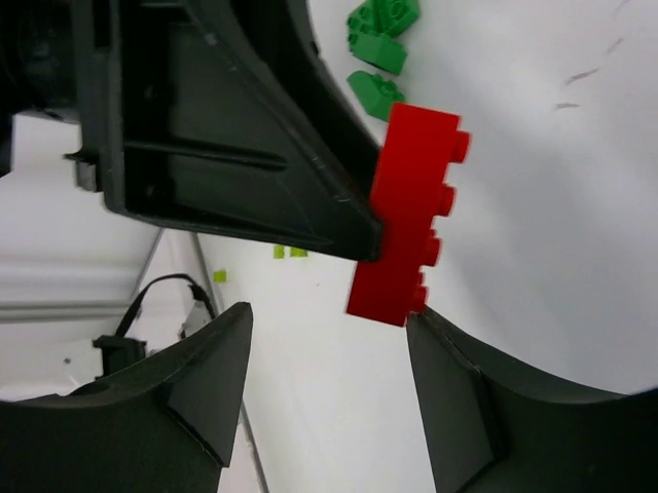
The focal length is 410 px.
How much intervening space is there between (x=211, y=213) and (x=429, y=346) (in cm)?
8.0

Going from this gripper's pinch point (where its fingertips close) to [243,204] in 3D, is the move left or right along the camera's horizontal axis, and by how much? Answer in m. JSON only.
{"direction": "left", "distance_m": 0.026}

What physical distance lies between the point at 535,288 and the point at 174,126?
0.721ft

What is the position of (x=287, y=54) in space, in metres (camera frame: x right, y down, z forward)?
(-0.019, -0.074, 0.152)

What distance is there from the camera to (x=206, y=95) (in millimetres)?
121

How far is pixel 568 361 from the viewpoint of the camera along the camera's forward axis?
231 millimetres

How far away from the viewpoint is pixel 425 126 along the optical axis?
110 millimetres

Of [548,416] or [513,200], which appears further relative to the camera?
[513,200]

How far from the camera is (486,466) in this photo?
0.245 ft

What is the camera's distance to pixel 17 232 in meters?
0.694

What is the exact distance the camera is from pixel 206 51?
11.7 cm

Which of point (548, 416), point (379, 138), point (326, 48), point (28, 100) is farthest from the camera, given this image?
point (326, 48)

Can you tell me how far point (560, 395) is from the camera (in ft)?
0.210

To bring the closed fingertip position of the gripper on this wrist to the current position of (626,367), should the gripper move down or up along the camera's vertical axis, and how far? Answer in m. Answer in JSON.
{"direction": "down", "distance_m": 0.039}

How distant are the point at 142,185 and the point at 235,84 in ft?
0.145

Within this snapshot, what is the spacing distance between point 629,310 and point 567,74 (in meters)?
0.142

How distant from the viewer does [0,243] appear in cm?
69.8

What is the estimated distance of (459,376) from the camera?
9.0 cm

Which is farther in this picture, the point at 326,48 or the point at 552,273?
the point at 326,48

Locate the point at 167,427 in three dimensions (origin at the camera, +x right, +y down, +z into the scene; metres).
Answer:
(-0.031, 0.032, 0.074)

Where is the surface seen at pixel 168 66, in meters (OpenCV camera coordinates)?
(-0.051, -0.057, 0.123)

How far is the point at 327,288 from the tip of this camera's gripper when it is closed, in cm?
25.0

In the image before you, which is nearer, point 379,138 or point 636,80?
point 636,80

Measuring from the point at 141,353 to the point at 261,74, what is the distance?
480 millimetres

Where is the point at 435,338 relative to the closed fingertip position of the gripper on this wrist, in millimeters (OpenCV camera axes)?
(30, 2, -39)

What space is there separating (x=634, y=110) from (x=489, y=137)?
0.083 m

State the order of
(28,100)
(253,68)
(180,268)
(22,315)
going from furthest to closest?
(22,315) → (180,268) → (28,100) → (253,68)
